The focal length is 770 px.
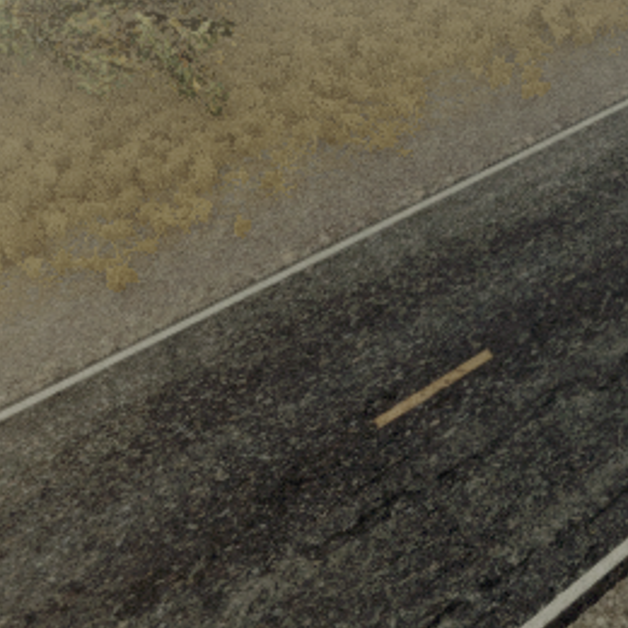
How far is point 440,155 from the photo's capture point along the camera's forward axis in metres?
16.3

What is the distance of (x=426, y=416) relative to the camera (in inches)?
492

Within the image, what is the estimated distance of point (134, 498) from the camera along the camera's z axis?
41.1 ft

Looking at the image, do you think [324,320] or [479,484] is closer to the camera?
[479,484]

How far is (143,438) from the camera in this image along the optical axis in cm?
1313

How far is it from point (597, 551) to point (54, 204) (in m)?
12.5

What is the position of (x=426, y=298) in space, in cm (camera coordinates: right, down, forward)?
(206, -31, 1385)

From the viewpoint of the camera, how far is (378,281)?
46.8 ft

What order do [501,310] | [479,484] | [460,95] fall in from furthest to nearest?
[460,95], [501,310], [479,484]

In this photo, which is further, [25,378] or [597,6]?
[597,6]

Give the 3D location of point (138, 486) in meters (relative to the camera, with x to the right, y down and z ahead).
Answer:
(-2.40, 2.41, 12.64)

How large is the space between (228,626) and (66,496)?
3212mm

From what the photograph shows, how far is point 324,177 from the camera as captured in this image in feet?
53.7

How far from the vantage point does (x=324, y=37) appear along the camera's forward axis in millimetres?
19101

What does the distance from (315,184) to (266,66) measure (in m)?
4.71

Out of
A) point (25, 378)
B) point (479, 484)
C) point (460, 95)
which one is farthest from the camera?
point (460, 95)

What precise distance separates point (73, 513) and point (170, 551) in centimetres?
161

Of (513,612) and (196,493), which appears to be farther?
(196,493)

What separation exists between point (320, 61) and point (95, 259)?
7106 mm

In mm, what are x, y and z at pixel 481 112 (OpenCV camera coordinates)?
(3849, -4645, 16987)

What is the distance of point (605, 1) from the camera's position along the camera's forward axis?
18964 millimetres

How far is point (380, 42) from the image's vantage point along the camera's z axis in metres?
18.5

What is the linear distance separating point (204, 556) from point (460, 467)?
376 cm
